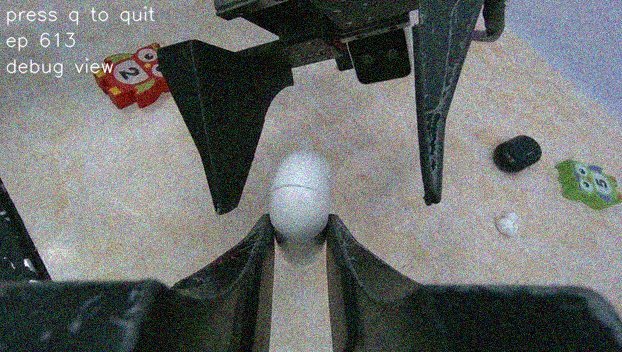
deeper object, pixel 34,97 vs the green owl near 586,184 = The green owl near 586,184
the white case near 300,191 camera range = 4.7 inches
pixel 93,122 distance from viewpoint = 11.2 inches
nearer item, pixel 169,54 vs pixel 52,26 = Pixel 169,54
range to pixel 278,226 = 4.8 inches
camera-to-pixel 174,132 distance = 11.8 inches
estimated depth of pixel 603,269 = 13.7 inches
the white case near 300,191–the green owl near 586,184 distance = 16.8 inches
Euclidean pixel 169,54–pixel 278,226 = 3.6 inches
